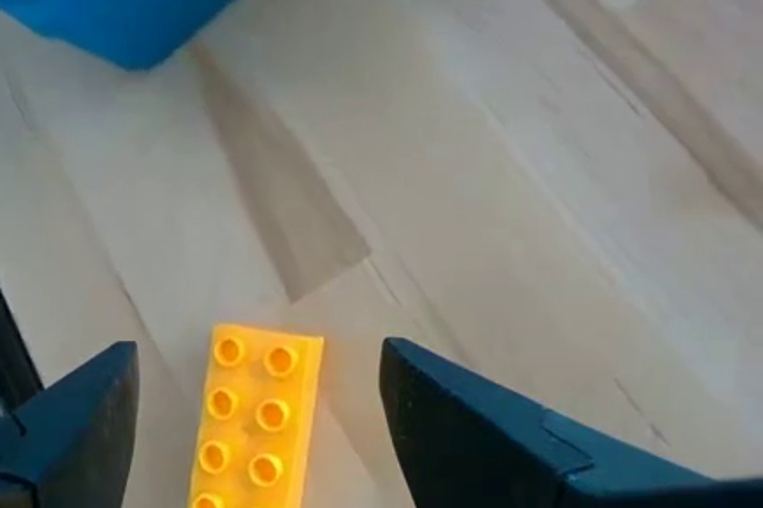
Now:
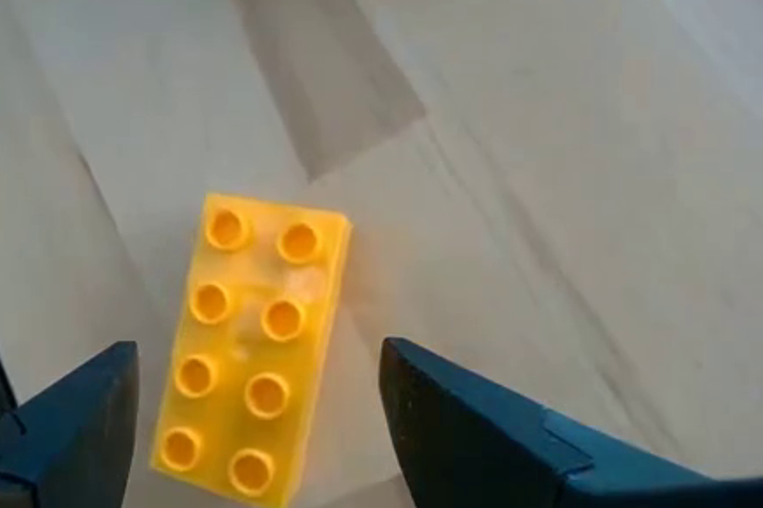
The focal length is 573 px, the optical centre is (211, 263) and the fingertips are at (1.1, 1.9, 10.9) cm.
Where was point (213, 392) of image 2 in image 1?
[227, 468]
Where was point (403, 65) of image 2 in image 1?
[354, 218]
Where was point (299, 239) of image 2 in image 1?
[280, 358]
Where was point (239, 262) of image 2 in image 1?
[239, 375]
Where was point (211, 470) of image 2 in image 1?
out of view
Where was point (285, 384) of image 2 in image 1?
[277, 461]
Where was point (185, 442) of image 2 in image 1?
[209, 504]
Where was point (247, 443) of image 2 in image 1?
[252, 504]
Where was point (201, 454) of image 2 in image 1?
out of view
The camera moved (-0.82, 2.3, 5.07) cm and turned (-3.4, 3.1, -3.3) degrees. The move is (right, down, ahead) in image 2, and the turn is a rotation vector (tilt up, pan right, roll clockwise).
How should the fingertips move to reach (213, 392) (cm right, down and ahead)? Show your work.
Match in image 1: (227, 468)
Lens distortion: small
Without the rotation = (227, 468) rotated by (3.4, -3.1, 3.3) degrees = (185, 430)
Parallax in y = 430 - 392 = 38 px
Pixels from centre = 430 - 263 = 167 px
Depth = (focal length * move down - pixels from centre * move ahead) / parallax = (573 * 2.3 - 167 * 5.07) / 38 = (1317.9 - 846.69) / 38 = 471.21 / 38 = 12.4 cm
Right of the camera = (x - centre x) * depth / focal length = (213 - 211) * 12.4 / 573 = 0.0 cm
Down from the camera = (y - centre y) * depth / focal length = (392 - 263) * 12.4 / 573 = 2.8 cm
Offset = (right, down, depth) - fingertips = (0.0, 2.8, 12.4) - (1.1, 1.9, 10.9) = (-1.1, 0.9, 1.5) cm
Would closing now pinch that exact spot? maybe
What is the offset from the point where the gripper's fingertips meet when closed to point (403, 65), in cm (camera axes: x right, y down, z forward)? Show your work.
Match in image 1: (354, 218)
Lens distortion: small
Without the rotation = (354, 218) rotated by (3.4, -3.1, 3.3) degrees = (326, 192)
Parallax in y = 192 - 65 = 127 px
Pixels from centre = 192 - 263 = -71 px
Depth = (focal length * move down - pixels from centre * move ahead) / parallax = (573 * 2.3 - (-71) * 5.07) / 127 = (1317.9 - (-359.97)) / 127 = 1677.87 / 127 = 13.2 cm
Right of the camera = (x - centre x) * depth / focal length = (403 - 211) * 13.2 / 573 = 4.4 cm
Down from the camera = (y - centre y) * depth / focal length = (65 - 263) * 13.2 / 573 = -4.6 cm
Offset = (right, down, depth) - fingertips = (4.4, -4.6, 13.2) - (1.1, 1.9, 10.9) = (3.3, -6.5, 2.3) cm
Would closing now pinch that exact spot? no
